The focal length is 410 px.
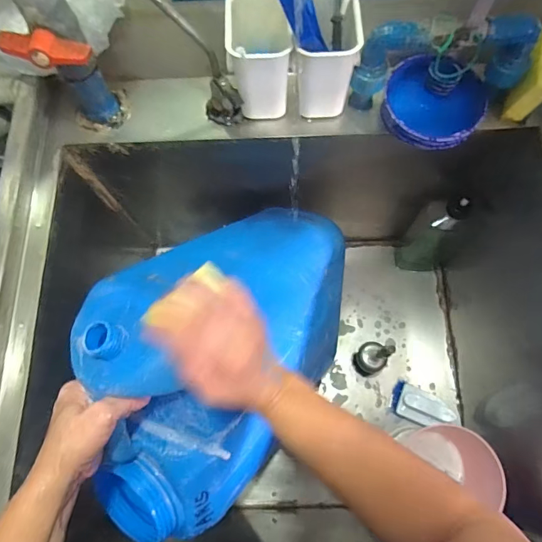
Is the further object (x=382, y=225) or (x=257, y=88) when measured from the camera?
(x=382, y=225)

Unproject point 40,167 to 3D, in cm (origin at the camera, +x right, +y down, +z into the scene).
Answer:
(-29.6, -13.3, 52.9)

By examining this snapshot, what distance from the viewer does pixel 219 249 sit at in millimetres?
504

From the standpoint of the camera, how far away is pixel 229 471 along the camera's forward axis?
47.9 cm

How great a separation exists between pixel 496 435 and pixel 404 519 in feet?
1.60

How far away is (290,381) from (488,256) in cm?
56.1

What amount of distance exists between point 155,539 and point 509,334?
2.136 ft

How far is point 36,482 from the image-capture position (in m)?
0.34

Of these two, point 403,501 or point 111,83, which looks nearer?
point 403,501

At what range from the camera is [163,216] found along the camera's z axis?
913 mm

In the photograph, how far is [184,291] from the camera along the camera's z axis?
0.37 metres

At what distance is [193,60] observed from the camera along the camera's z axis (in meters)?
0.56

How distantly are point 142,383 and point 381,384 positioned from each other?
55.0 cm

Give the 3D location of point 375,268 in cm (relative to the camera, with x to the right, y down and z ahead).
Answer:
(22.0, -0.5, 85.7)

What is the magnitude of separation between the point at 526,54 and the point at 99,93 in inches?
19.69

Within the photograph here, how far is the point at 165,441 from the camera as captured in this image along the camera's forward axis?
0.45 meters

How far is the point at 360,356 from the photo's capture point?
0.73 m

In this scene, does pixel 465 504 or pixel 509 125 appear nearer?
pixel 465 504

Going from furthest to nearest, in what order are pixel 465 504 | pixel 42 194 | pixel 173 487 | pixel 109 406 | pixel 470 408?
pixel 470 408 → pixel 42 194 → pixel 173 487 → pixel 109 406 → pixel 465 504

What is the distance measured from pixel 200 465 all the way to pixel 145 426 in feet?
0.25

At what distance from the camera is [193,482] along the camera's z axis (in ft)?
1.46

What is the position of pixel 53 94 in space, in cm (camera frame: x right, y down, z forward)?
(-30.2, -24.5, 57.3)

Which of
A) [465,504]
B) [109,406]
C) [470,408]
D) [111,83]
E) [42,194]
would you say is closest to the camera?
[465,504]
